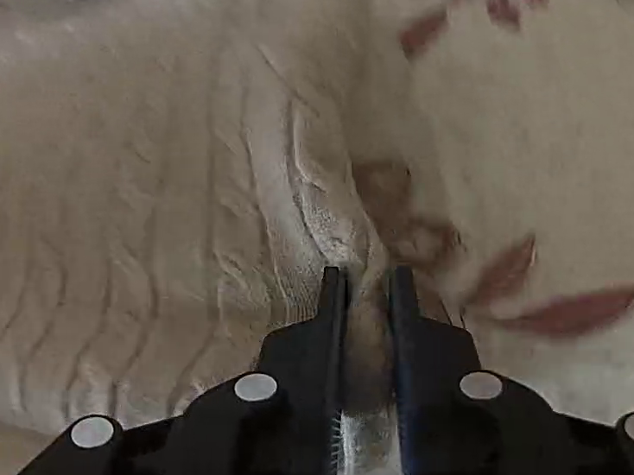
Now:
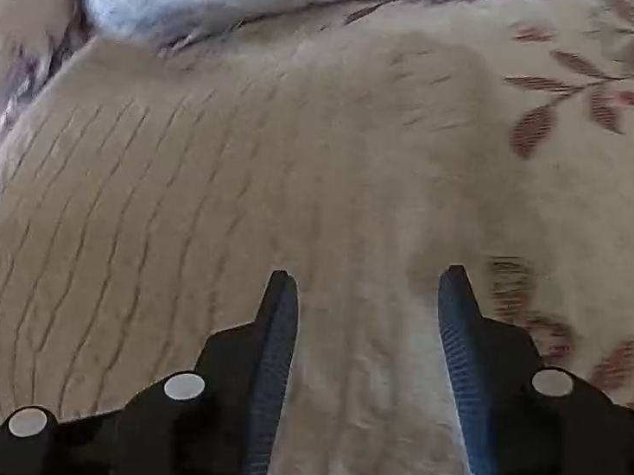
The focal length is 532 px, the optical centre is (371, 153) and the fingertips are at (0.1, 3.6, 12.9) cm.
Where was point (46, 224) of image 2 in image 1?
out of view
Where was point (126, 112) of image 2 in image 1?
[20, 50]
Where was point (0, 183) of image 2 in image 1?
out of view
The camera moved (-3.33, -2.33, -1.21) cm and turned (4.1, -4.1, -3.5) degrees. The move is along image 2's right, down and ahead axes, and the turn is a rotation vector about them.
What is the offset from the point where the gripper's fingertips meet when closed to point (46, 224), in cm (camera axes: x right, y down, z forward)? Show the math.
Match in image 1: out of view, so can't triangulate
Depth ≈ 18.3 cm
Right of the camera ≈ -13.1 cm
Down from the camera ≈ 2.9 cm
Offset = (right, down, depth) - fingertips = (-13.1, 2.9, 18.3) - (0.1, 3.6, 12.9) = (-13.2, -0.7, 5.4) cm
Between the fingers? no
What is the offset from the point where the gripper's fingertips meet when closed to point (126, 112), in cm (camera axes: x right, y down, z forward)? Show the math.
Match in image 1: (20, 50)
Lens distortion: too large to triangulate
Depth ≈ 23.2 cm
Right of the camera ≈ -11.6 cm
Down from the camera ≈ -1.9 cm
Offset = (right, down, depth) - fingertips = (-11.6, -1.9, 23.2) - (0.1, 3.6, 12.9) = (-11.7, -5.5, 10.3) cm
Between the fingers? no
